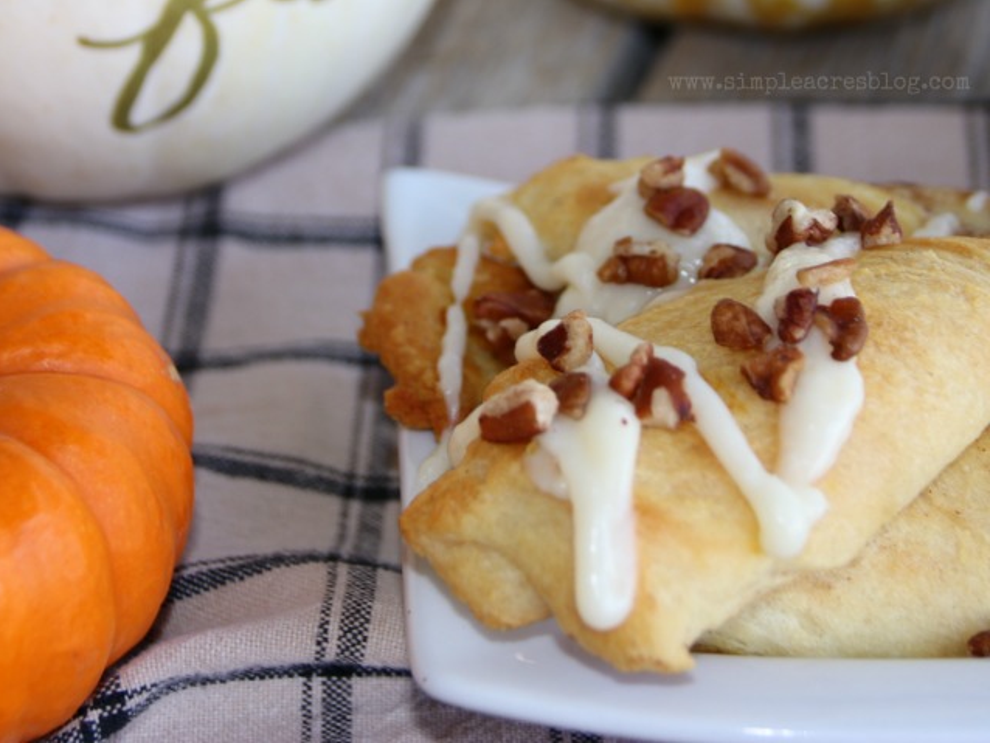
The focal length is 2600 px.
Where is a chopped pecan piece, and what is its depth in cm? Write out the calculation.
Location: (519, 413)
Opposite edges: (481, 428), (557, 396)
Size in the image = sqrt((557 - 481)**2 + (428 - 396)**2) = 82 px
True size ~ 1.1 cm
Depth = focal length * true size / size in the image = 2600 * 1.1 / 82 = 34.9 cm
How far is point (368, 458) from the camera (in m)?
0.443
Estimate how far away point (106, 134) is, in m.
0.483
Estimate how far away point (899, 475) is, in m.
0.349
